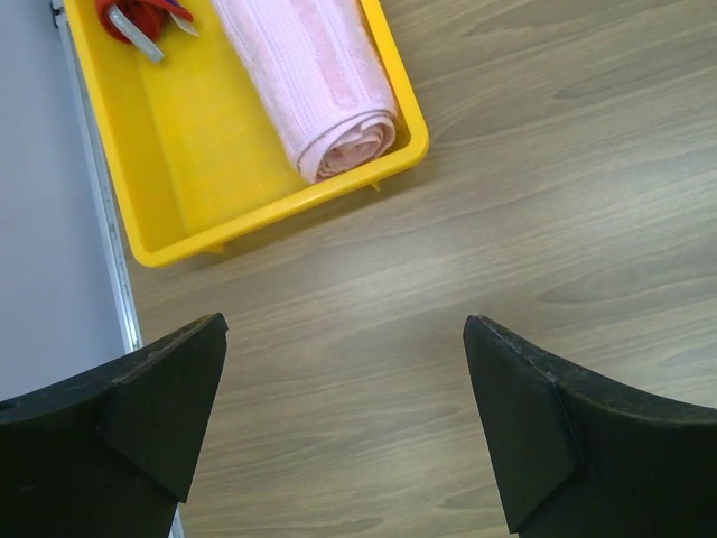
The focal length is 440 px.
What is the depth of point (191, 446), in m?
0.121
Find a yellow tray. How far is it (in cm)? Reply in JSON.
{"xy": [179, 146], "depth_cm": 40.5}
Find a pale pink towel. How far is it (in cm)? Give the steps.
Position in the image: (325, 79)
Opposite edges: (260, 95), (370, 43)
Apparent size = sqrt((370 - 260)^2 + (95 - 43)^2) = 122 px
Real size: about 8.7 cm
Depth = focal length * real size / apparent size = 440 * 8.7 / 122 = 31.4 cm
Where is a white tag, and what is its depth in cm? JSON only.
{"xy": [136, 35], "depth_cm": 38.1}
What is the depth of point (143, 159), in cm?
37.8
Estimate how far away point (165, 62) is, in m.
0.411
